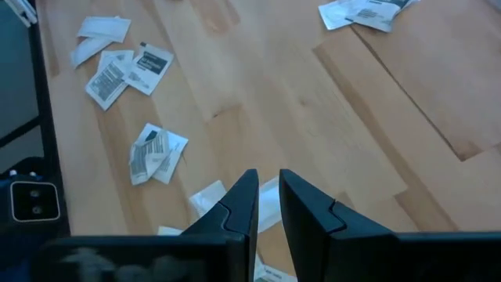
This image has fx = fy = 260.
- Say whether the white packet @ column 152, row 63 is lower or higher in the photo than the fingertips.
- Higher.
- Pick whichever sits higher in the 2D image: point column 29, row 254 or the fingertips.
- The fingertips.
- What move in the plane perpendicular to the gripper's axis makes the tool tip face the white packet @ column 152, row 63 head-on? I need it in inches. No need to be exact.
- Left by 5in, up by 1in.
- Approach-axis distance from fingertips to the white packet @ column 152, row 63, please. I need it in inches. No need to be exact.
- About 9in.
